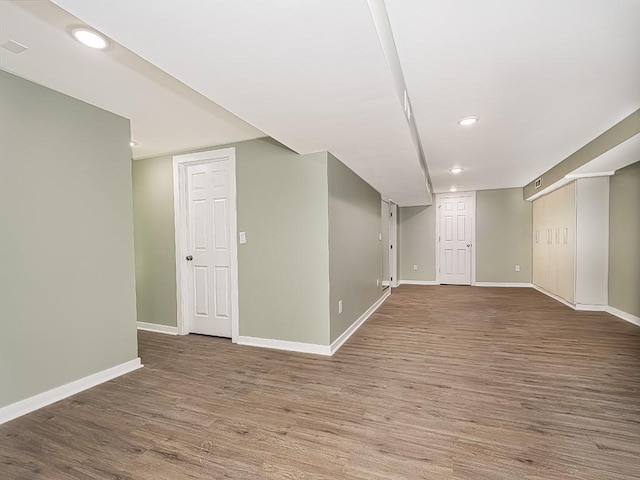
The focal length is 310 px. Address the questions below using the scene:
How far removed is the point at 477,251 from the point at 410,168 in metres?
4.62

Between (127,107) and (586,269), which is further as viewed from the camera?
(586,269)

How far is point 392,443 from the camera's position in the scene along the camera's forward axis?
176cm

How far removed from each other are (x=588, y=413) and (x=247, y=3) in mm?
2942

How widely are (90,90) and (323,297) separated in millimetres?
2542

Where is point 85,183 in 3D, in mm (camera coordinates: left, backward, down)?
(1866, -2486, -450)

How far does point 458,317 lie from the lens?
14.8 ft

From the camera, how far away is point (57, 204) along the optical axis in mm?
2297

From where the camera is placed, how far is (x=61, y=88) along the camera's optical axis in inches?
89.0

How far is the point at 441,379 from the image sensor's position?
101 inches

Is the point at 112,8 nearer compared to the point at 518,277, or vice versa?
the point at 112,8

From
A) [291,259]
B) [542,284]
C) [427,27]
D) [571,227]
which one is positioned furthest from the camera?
[542,284]

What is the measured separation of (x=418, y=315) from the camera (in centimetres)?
470

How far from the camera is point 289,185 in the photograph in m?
3.24

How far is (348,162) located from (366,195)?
1.20 metres

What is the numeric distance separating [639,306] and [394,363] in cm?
348

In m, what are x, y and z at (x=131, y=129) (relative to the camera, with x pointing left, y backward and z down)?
(1.83, -3.04, -1.08)

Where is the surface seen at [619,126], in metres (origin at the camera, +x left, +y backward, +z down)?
(-2.89, -3.02, -1.10)

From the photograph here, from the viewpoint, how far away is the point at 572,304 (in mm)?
4879

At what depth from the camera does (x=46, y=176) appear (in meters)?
2.24

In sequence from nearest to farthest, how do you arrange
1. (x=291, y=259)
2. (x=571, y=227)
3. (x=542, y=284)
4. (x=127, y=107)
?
1. (x=127, y=107)
2. (x=291, y=259)
3. (x=571, y=227)
4. (x=542, y=284)

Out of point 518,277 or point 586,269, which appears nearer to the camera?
point 586,269

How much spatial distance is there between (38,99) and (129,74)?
723 millimetres
